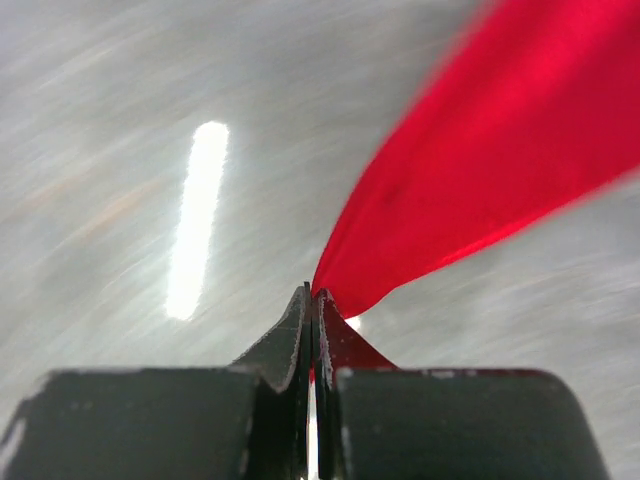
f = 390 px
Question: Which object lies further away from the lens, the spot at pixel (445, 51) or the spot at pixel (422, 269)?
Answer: The spot at pixel (422, 269).

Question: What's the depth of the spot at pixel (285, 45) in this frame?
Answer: 179 millimetres.

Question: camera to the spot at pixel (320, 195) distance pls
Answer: 197 millimetres.

